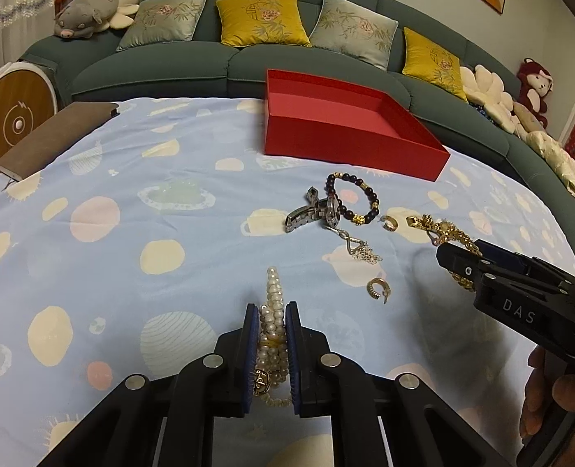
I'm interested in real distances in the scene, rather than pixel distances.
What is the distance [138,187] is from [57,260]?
0.342 feet

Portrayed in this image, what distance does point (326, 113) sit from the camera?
396 millimetres

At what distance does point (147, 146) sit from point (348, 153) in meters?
0.235

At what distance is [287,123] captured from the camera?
0.813 feet

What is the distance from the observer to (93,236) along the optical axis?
0.548 feet

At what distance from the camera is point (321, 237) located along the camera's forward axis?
0.210 metres

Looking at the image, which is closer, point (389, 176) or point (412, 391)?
point (412, 391)

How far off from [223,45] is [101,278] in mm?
1137

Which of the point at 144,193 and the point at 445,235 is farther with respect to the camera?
the point at 445,235

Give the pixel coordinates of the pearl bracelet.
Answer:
(272, 301)

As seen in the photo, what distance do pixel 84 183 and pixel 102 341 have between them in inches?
7.23

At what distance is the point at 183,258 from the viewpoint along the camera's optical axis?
17.2cm

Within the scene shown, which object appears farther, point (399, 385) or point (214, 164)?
point (214, 164)

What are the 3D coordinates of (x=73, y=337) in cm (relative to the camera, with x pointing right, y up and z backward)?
(-14.0, -6.6, -11.3)

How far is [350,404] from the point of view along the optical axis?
5.2cm

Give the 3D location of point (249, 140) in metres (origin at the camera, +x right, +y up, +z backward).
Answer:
(-0.044, 0.113, -0.293)

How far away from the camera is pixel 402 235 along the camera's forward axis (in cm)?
23.0

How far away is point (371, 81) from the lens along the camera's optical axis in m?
0.825
